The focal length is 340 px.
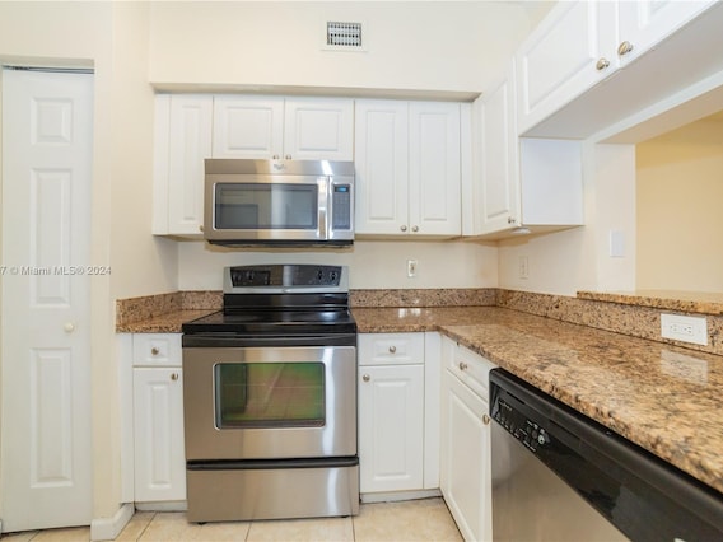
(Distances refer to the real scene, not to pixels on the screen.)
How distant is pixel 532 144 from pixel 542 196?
0.77 feet

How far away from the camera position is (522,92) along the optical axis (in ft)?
4.76

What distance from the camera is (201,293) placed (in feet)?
6.80

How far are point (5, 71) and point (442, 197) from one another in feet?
6.90

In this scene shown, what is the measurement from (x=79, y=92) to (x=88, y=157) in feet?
0.96

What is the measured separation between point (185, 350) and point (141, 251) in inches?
23.8

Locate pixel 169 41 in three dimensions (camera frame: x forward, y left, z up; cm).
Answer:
(175, 101, 121)

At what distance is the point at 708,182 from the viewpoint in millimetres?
2283

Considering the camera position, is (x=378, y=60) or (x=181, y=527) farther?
(x=378, y=60)

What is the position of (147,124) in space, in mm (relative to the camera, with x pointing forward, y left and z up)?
(1720, 1115, 764)

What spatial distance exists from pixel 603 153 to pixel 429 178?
80 centimetres

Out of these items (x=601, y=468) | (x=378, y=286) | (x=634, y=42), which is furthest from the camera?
(x=378, y=286)

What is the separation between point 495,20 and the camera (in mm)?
1919

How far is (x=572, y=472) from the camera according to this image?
0.70 m

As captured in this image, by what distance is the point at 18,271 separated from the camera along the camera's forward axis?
4.60ft

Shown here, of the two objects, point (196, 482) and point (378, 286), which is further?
point (378, 286)

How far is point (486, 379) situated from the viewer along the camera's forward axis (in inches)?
44.7

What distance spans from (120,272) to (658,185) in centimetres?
322

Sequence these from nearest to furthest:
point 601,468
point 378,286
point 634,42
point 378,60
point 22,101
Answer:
1. point 601,468
2. point 634,42
3. point 22,101
4. point 378,60
5. point 378,286

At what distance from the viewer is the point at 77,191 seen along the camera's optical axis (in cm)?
142

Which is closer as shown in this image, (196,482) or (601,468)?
(601,468)

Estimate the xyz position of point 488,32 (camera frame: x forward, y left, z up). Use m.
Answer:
(1.91, -0.71, 1.35)

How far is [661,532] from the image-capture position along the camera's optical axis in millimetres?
519
